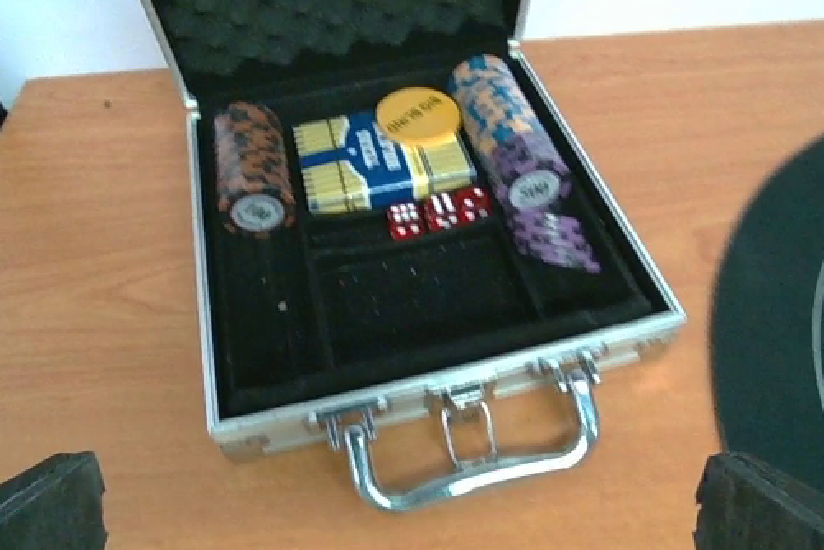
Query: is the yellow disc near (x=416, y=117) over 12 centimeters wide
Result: No.
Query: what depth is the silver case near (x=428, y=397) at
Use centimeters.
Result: 27
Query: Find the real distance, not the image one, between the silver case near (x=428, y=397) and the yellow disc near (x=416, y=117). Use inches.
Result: 7
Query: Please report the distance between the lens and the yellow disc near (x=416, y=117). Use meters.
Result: 0.36
